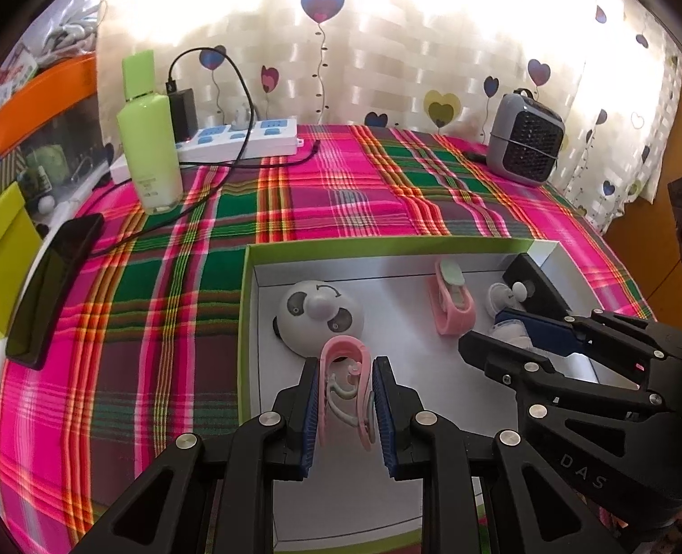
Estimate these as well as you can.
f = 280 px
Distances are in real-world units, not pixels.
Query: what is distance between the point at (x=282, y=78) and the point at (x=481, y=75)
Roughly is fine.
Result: about 14 inches
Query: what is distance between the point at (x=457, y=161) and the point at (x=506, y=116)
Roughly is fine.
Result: about 4 inches
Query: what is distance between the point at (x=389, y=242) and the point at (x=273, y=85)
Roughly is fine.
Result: about 14 inches
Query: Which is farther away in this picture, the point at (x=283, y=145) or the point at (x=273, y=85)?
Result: the point at (x=273, y=85)
